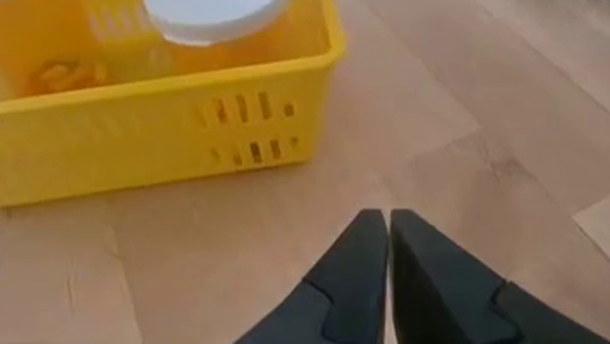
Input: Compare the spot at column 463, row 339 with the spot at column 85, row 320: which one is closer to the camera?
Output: the spot at column 463, row 339
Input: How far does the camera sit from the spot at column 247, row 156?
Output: 20.4 centimetres
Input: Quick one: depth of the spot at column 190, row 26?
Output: 16.9 centimetres
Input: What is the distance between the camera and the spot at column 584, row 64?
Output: 23.6 centimetres
